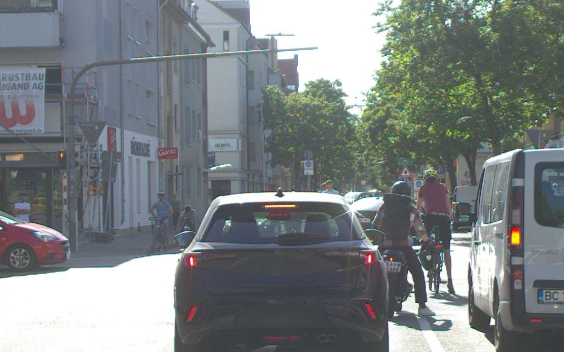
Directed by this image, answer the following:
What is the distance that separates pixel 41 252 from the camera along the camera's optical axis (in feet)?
120

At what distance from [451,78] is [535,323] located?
5258 centimetres

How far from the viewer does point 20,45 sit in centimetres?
5670

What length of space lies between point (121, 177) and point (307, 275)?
4637 centimetres

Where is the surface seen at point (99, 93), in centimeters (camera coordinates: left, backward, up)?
(567, -5423, 253)

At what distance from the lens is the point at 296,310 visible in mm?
13826

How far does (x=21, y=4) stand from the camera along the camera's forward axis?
55.4 metres

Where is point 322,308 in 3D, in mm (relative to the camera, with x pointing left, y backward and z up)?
(-321, -13656, -1035)

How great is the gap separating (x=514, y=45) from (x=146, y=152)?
14090 mm

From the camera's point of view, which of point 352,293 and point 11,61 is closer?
point 352,293

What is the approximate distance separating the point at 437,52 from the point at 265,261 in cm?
5109

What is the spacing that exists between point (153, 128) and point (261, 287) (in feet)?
172

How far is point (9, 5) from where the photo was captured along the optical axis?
2185 inches

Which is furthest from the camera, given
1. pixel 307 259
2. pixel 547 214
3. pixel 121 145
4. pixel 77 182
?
pixel 121 145

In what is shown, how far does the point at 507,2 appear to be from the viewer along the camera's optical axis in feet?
216

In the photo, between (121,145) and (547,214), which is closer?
(547,214)

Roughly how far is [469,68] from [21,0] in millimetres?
19153

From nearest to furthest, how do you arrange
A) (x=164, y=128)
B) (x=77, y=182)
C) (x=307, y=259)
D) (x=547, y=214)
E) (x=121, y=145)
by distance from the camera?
(x=307, y=259), (x=547, y=214), (x=77, y=182), (x=121, y=145), (x=164, y=128)

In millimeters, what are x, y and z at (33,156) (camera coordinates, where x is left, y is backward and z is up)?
(8854, -62052, 701)

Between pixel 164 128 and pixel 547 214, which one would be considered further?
pixel 164 128

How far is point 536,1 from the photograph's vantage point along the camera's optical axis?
64960 millimetres

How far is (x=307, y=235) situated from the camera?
13.9 metres

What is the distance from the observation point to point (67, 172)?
5696 centimetres
